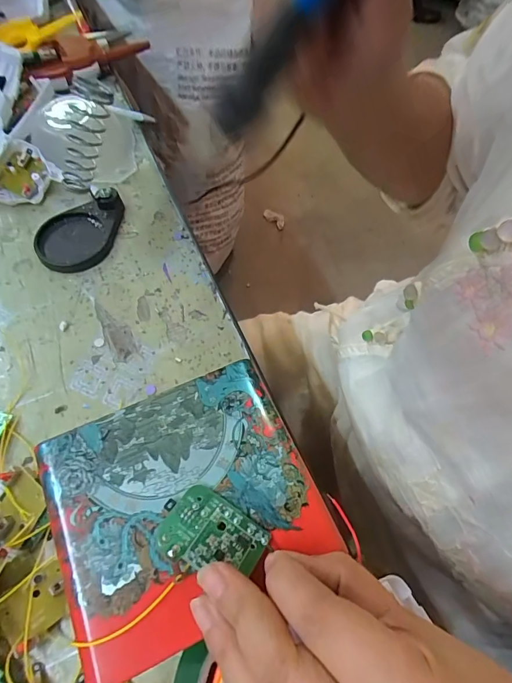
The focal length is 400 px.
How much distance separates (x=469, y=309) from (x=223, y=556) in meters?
0.17

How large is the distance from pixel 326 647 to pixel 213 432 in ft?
0.33

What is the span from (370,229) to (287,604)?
4.308 feet

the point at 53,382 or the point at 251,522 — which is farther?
the point at 53,382

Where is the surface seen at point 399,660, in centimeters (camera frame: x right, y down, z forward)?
(4.2, 9.4, 11.7)

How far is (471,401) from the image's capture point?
21.3cm

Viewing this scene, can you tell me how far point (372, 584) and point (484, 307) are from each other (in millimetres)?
141

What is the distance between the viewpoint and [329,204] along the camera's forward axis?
1242mm

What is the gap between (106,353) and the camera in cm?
32.0

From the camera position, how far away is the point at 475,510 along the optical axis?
0.758 ft

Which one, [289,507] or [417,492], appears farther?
[417,492]

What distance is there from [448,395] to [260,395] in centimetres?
10.9

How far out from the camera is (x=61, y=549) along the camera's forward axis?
0.574 ft

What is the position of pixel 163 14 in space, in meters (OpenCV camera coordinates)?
(-0.146, -0.515, 0.626)

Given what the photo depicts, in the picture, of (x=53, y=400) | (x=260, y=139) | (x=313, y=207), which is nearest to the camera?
(x=53, y=400)

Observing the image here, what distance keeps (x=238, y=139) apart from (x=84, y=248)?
2.104 ft

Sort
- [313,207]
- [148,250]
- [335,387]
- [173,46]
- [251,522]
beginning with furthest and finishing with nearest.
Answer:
[313,207] > [173,46] > [335,387] > [148,250] > [251,522]

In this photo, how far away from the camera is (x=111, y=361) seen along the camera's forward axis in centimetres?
31.6

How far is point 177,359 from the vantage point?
1.040 ft

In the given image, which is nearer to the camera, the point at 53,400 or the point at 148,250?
the point at 53,400

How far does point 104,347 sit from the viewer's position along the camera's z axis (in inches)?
12.68

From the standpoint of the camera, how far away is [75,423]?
29.4 centimetres

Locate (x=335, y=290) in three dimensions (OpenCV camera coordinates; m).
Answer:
(0.270, -0.173, 1.355)
